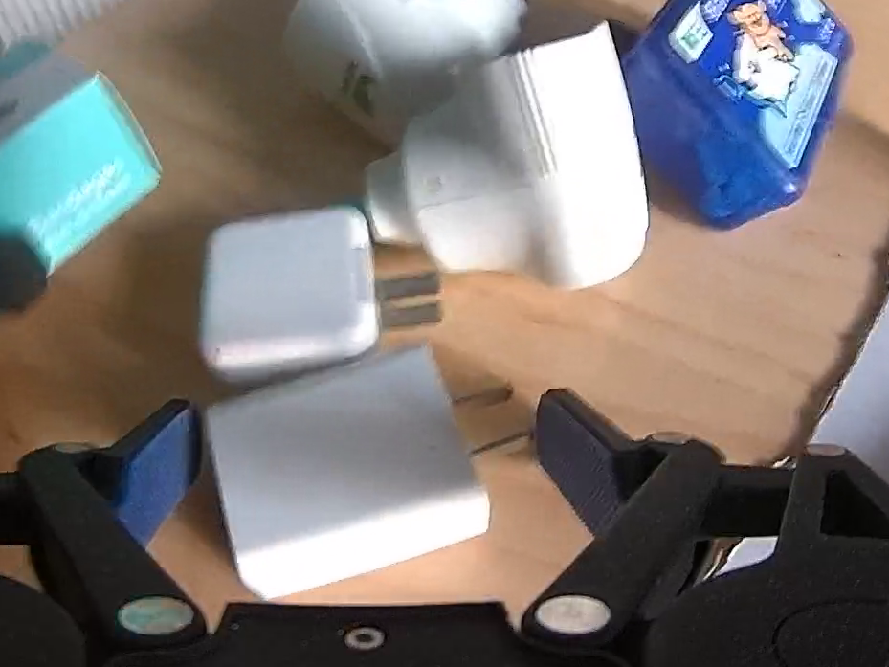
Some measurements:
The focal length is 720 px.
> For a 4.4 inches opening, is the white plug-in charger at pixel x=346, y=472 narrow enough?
yes
